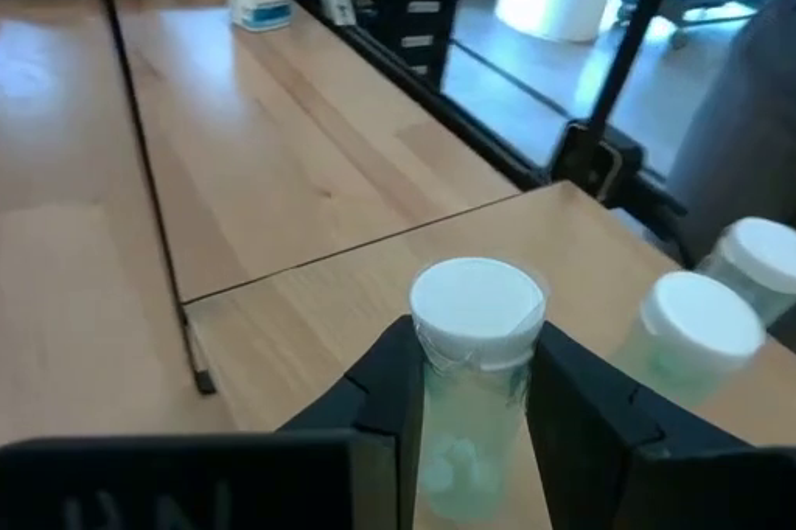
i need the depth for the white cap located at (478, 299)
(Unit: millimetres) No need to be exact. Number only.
96

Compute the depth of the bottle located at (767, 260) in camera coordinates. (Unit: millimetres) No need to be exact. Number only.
144

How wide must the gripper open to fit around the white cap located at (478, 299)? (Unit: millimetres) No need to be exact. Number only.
25

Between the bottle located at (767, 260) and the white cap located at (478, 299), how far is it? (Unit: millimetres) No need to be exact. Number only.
100

